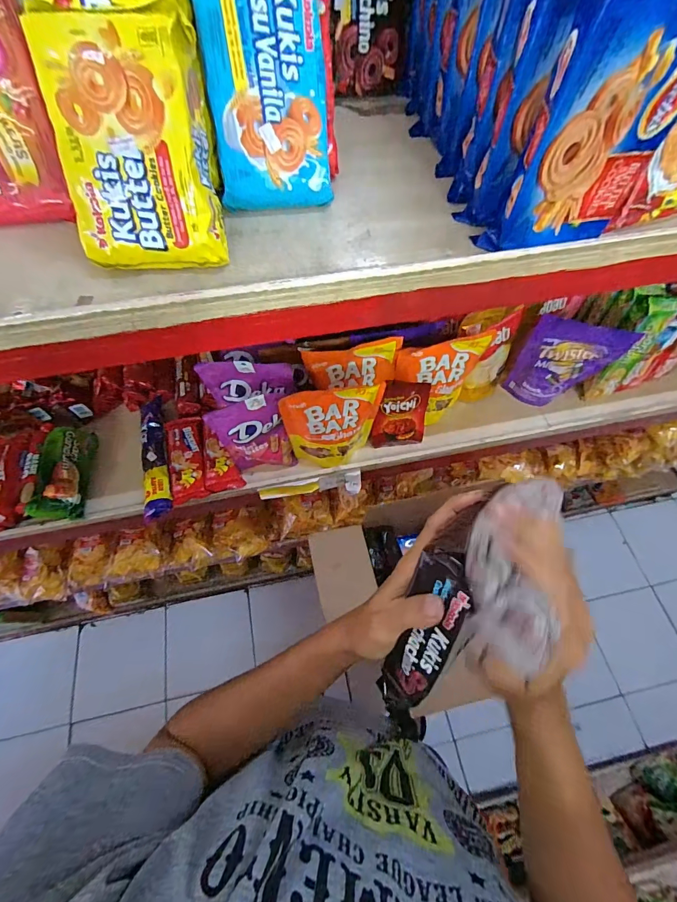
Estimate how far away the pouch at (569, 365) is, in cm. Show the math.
Endpoints: (514, 398), (626, 330)
Real span ~ 24.2 cm
Span in the image = sqrt((626 - 514)**2 + (398 - 330)**2) = 131 px
Focal length ~ 380 px
Distance = focal length * real span / span in the image = 380 * 24.2 / 131 = 70.2 cm
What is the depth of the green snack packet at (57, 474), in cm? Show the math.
Endpoints: (72, 426), (51, 521)
Real span ~ 16.7 cm
Span in the image = sqrt((72 - 51)**2 + (521 - 426)**2) = 97 px
Distance = focal length * real span / span in the image = 380 * 16.7 / 97 = 65.4 cm
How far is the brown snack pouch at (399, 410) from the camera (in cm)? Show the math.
Endpoints: (396, 380), (396, 445)
Real span ~ 11.8 cm
Span in the image = 445 - 380 = 65 px
Distance = focal length * real span / span in the image = 380 * 11.8 / 65 = 69.0 cm
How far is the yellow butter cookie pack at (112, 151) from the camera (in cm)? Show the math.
Endpoints: (107, 9), (151, 270)
Real span ~ 21.7 cm
Span in the image = sqrt((151 - 107)**2 + (270 - 9)**2) = 265 px
Distance = focal length * real span / span in the image = 380 * 21.7 / 265 = 31.1 cm
